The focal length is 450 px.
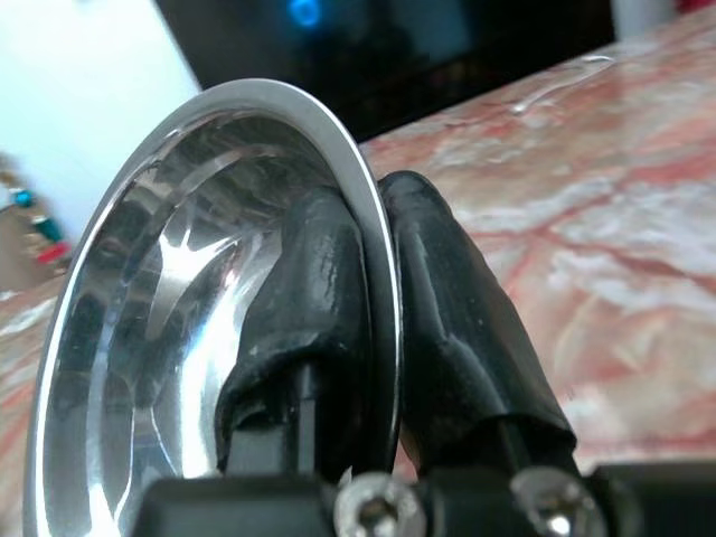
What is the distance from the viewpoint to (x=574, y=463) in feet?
0.220

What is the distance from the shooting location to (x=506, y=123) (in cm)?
59.8

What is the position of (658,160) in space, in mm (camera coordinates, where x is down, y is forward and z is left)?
(-81, 362, -247)

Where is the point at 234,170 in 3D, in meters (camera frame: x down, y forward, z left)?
(-0.029, 0.143, 0.038)

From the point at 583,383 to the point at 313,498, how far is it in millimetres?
207

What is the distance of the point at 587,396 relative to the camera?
211 millimetres

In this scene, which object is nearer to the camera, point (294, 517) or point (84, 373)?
point (294, 517)

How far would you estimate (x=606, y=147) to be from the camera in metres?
0.419

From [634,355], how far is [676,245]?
9.5cm

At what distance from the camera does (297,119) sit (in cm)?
10.0

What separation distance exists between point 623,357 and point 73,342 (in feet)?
0.801

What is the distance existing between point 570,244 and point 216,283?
25.6 cm

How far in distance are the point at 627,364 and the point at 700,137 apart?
26.3cm

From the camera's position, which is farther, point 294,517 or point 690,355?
point 690,355

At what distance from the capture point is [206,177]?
0.149 meters

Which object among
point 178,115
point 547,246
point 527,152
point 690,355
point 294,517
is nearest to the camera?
point 294,517

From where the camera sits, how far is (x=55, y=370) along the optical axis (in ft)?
0.521

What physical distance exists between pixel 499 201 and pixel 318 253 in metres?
0.378

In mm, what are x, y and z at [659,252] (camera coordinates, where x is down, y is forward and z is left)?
(-5, 274, -188)

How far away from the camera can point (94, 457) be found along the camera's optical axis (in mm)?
152

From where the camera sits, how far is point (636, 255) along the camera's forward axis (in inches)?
11.02

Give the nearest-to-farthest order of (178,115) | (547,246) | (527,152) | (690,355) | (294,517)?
1. (294,517)
2. (178,115)
3. (690,355)
4. (547,246)
5. (527,152)
